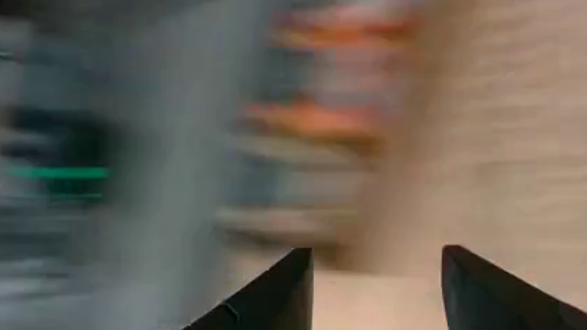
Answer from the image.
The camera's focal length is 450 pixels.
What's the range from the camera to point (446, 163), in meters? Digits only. 0.310
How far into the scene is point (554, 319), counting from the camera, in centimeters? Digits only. 6.4
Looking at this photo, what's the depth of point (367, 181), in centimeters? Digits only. 31.1
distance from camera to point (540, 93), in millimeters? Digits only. 266
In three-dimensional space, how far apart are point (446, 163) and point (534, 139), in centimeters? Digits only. 6.3
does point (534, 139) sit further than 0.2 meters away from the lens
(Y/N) Y.
